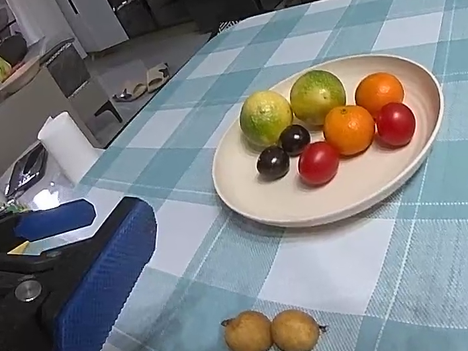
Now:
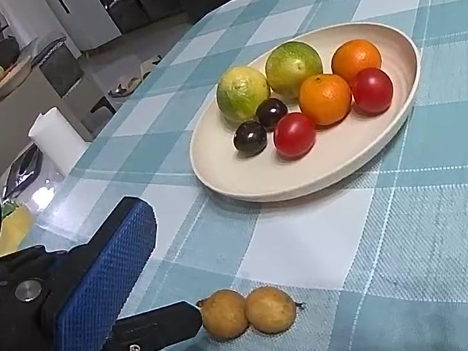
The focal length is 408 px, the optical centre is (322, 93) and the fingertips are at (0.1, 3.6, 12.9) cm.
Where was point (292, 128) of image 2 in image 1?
[317, 157]
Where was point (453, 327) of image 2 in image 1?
out of view
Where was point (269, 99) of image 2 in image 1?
[292, 125]
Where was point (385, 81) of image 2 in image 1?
[408, 115]
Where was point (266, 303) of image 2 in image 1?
[292, 325]
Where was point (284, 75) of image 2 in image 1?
[310, 103]
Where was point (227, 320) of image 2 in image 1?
[253, 341]
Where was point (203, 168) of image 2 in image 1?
[225, 189]
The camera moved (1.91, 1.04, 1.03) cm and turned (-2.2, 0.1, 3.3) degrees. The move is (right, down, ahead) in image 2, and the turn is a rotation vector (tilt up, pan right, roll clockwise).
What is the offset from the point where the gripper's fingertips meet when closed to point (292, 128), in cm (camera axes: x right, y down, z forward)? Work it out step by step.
In image 1: (317, 157)
Lens distortion: small
Corrected for the turn = (317, 157) rotated by (2.2, -0.1, -3.3) degrees = (320, 141)
Shift in x = 320 - 292 = 28 px
Pixels from centre = 320 - 322 = -2 px
Depth = (focal length × move right - pixels from centre × move ahead) / shift = (408 × 1.91 - (-2) × 1.03) / 28 = (779.28 - (-2.06)) / 28 = 781.34 / 28 = 27.9 cm
Right of the camera = (x - centre x) × depth / focal length = (292 - 322) × 27.9 / 408 = -2.1 cm
Down from the camera = (y - centre y) × depth / focal length = (128 - 93) × 27.9 / 408 = 2.4 cm
Offset = (right, down, depth) - fingertips = (-2.1, 2.4, 27.9) - (0.1, 3.6, 12.9) = (-2.2, -1.2, 15.0) cm
Between the fingers? no
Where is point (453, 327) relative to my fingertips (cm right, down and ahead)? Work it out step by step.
In image 1: out of view, so can't triangulate
Estimated depth ≈ 15.6 cm
Right of the camera ≈ 5.9 cm
Down from the camera ≈ 10.6 cm
Offset = (right, down, depth) - fingertips = (5.9, 10.6, 15.6) - (0.1, 3.6, 12.9) = (5.8, 7.0, 2.7) cm
Between the fingers? no
